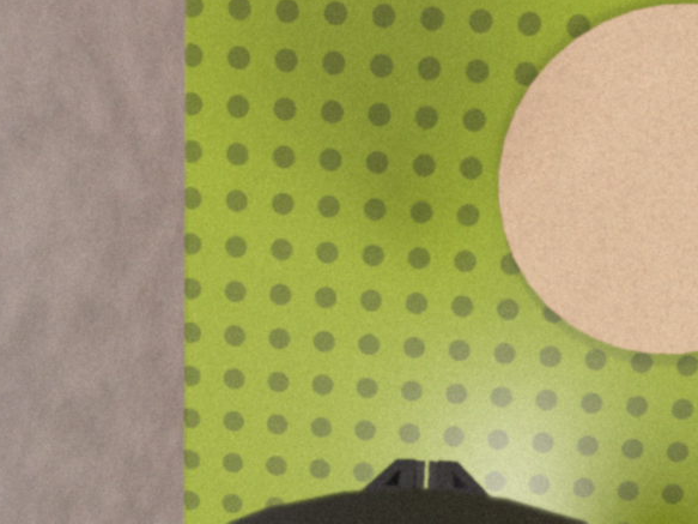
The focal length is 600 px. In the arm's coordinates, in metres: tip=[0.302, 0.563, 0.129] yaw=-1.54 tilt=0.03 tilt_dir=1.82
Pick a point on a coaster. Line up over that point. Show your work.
Coaster: pixel (674, 179)
Spot straight below the gripper: (436, 370)
Error right in the image ~ 0.068 m
Error up in the image ~ 0.065 m
Image right, in the arm's axes = (cos(yaw), sin(yaw)) = (cos(-1.54), sin(-1.54)) = (0.031, -1.000)
Image up, in the arm's axes = (-sin(yaw), cos(yaw)) = (1.000, 0.031)
Move = error right * image right + error up * image up = 0.068 * (0.031, -1.000) + 0.065 * (1.000, 0.031) = (0.067, -0.066) m
Goal = tip + move = (0.302, 0.563) + (0.067, -0.066) = (0.369, 0.497) m
Length of the move = sqrt(0.067**2 + (-0.066)**2) = 0.094 m
Lined up before moving (within 0.02 m)? 0.094 >= 0.02, so no
